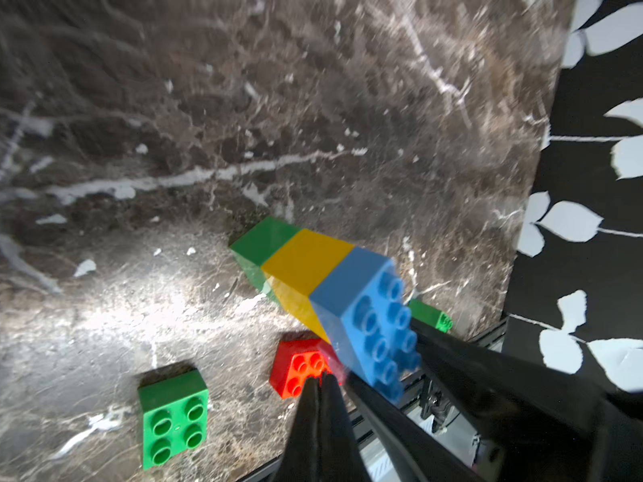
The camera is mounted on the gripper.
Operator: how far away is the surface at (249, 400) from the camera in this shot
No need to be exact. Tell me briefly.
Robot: Looks like 197 mm.
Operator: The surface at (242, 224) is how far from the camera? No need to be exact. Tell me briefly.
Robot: 165 mm from the camera.
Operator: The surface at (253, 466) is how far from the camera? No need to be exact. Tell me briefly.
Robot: I'd estimate 215 mm.
